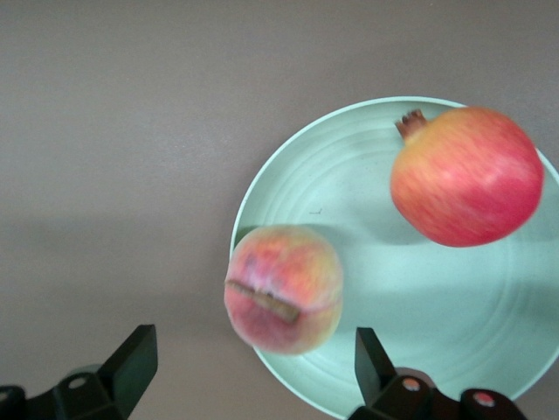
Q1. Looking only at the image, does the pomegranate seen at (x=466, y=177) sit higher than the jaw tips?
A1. Yes.

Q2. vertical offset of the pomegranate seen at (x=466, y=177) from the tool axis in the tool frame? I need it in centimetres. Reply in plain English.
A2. The TCP, moving up or down in gripper coordinates to center on the pomegranate seen at (x=466, y=177), needs to go 7.6 cm up.

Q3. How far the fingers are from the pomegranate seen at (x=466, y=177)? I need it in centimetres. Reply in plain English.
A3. From the end effector fingertips to the pomegranate seen at (x=466, y=177) it is 12.7 cm.

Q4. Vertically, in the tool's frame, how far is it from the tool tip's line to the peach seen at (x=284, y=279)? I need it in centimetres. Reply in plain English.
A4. For the arm to point straight at the peach seen at (x=284, y=279), its up/down shift in the gripper's own frame is 1.7 cm up.

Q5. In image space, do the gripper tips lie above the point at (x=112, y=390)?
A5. Yes.

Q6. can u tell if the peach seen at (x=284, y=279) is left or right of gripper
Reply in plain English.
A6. Compared with the jaws, the peach seen at (x=284, y=279) is off to the right.

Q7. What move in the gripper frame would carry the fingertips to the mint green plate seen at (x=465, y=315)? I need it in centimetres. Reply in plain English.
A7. The hand-frame displacement from the fingertips to the mint green plate seen at (x=465, y=315) is 14.4 cm right, 2.4 cm down and 7.5 cm forward.

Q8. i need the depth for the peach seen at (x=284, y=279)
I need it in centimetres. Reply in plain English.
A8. The peach seen at (x=284, y=279) lies at roughly 19.4 cm from the camera.

